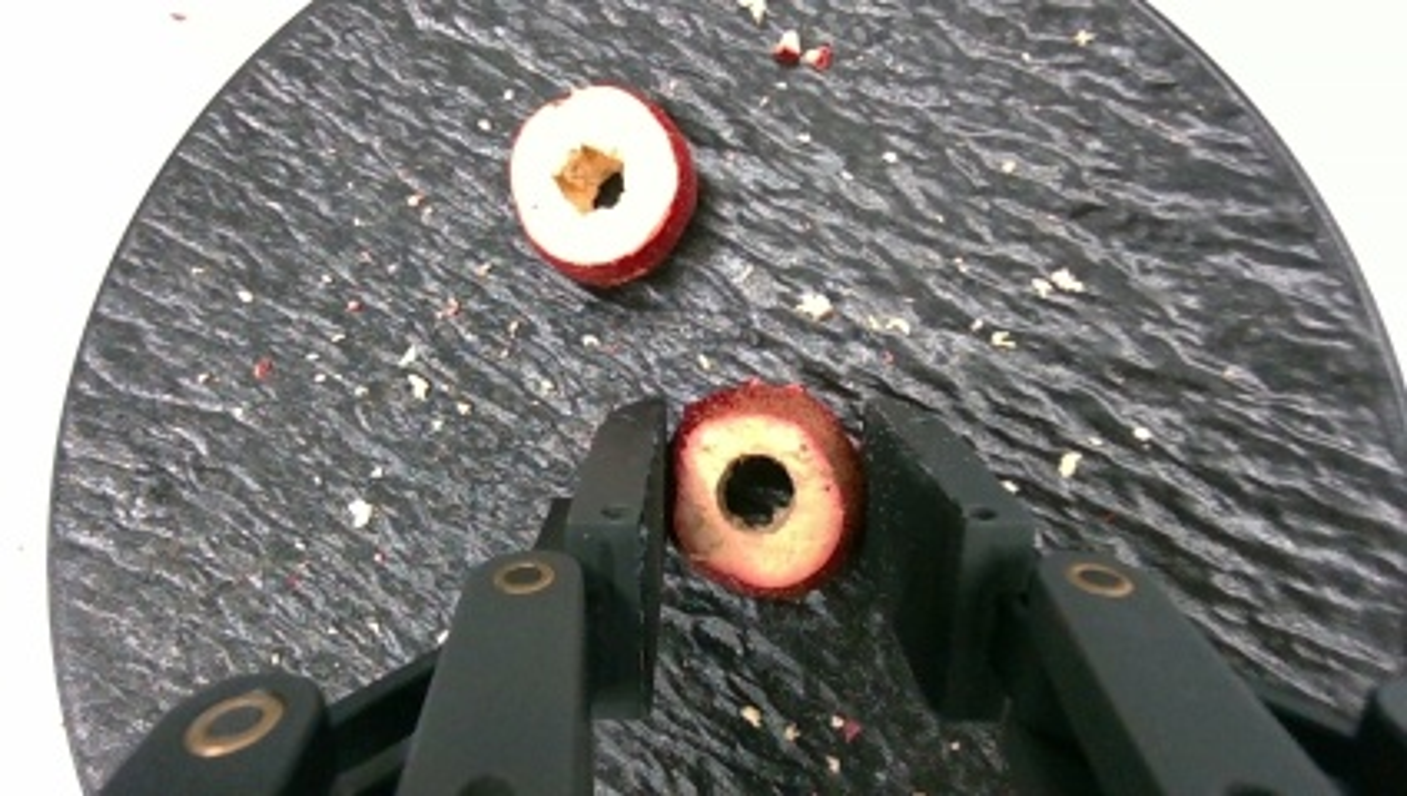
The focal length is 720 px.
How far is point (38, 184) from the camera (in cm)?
16.4
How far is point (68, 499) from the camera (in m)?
0.128
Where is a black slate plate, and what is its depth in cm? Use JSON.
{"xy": [1076, 333], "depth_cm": 10.5}
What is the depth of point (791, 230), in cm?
11.8
